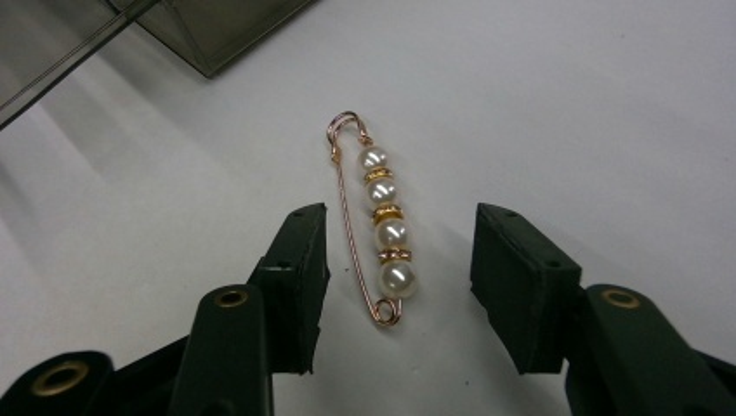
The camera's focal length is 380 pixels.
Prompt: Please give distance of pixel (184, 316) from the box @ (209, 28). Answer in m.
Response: about 0.107 m

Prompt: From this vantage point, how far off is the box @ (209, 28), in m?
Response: about 0.144 m

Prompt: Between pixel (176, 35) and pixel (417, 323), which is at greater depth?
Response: pixel (176, 35)

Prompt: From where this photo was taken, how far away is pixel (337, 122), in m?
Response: about 0.143 m

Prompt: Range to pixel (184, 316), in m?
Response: about 0.115 m

